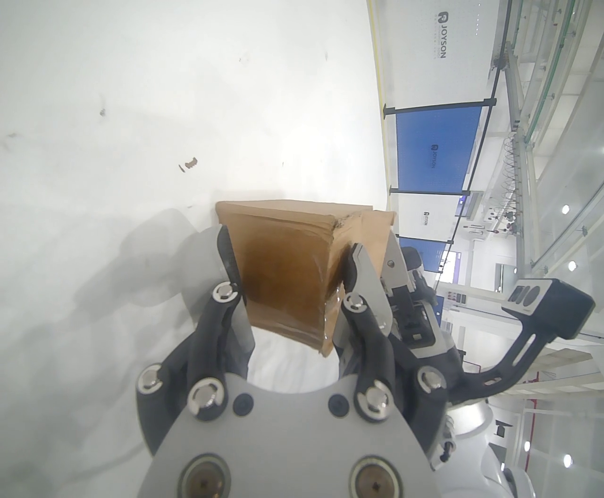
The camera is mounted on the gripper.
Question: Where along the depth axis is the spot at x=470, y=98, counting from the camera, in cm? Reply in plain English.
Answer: The depth of the spot at x=470, y=98 is 231.5 cm.

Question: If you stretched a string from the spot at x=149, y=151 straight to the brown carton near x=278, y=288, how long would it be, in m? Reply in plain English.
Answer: distance from the spot at x=149, y=151 to the brown carton near x=278, y=288 is roughly 0.093 m

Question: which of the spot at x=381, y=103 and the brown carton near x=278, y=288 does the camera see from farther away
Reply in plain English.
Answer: When the spot at x=381, y=103 and the brown carton near x=278, y=288 are compared by camera distance, the farther is the spot at x=381, y=103.

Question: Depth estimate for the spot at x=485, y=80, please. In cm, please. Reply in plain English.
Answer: The spot at x=485, y=80 has a depth from the camera of 211.5 cm.

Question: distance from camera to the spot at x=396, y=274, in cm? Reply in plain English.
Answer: The distance between the lens and the spot at x=396, y=274 is 17.9 cm.

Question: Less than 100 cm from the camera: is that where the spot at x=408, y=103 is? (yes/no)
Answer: no

